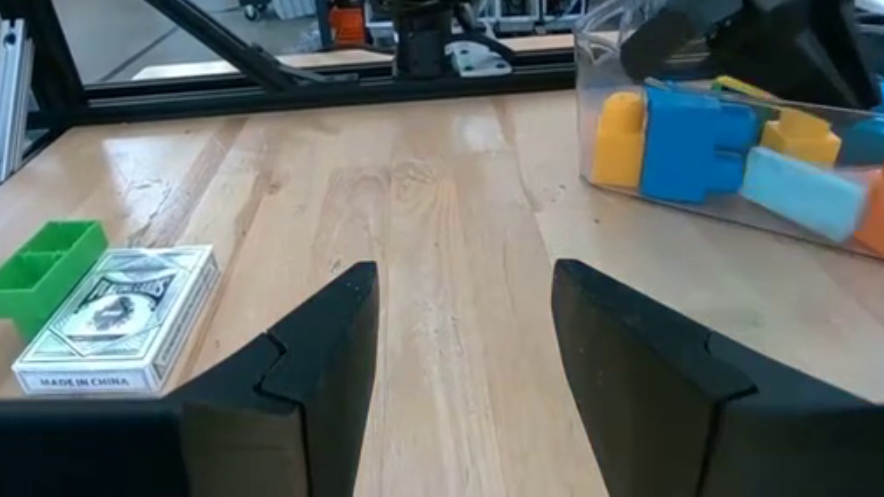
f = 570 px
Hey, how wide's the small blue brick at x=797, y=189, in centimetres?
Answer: 3.3
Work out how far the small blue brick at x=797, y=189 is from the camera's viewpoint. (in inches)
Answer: 12.6
